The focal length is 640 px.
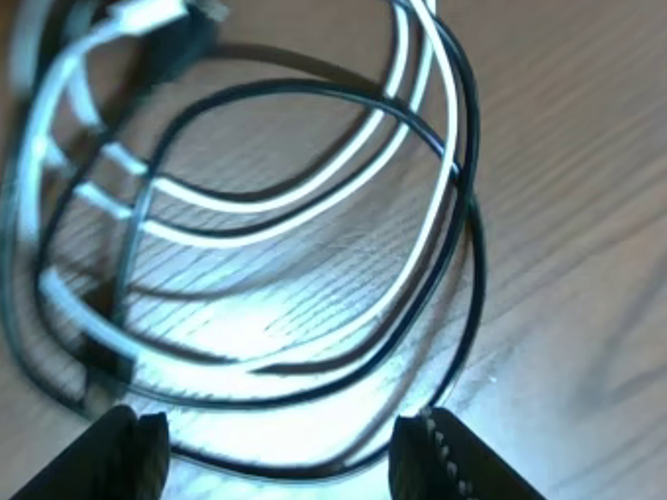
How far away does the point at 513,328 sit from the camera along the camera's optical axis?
248 millimetres

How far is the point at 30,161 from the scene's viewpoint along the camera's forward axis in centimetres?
17.4

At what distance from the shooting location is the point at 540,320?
0.25 meters

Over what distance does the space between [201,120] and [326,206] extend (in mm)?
50

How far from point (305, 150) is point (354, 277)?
0.155 ft

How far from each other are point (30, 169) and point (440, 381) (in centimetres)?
16.0

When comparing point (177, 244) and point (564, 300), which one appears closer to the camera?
point (177, 244)

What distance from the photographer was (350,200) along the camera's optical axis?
21.2 cm

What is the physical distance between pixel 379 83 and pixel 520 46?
0.173 ft

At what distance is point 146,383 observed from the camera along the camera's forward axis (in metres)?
0.20

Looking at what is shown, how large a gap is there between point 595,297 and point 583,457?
0.07 metres

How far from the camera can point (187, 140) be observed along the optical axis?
0.19m

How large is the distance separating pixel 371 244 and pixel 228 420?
0.254 feet

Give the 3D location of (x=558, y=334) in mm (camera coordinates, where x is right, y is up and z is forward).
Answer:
(86, -32, 256)

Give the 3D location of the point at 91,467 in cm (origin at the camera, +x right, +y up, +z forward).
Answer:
(-2.8, -2.5, 7.3)

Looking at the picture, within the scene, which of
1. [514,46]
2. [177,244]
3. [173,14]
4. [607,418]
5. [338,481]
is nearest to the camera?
[173,14]

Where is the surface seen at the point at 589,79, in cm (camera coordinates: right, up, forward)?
(9.0, 6.1, 23.1)

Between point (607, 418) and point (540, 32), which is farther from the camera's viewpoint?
point (607, 418)

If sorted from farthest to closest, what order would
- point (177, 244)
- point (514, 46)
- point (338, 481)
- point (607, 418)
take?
point (607, 418)
point (338, 481)
point (514, 46)
point (177, 244)

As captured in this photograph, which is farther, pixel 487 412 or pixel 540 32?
pixel 487 412

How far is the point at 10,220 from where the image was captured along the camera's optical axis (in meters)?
0.18

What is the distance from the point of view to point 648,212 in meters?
0.26

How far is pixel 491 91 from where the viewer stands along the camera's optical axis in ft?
0.72
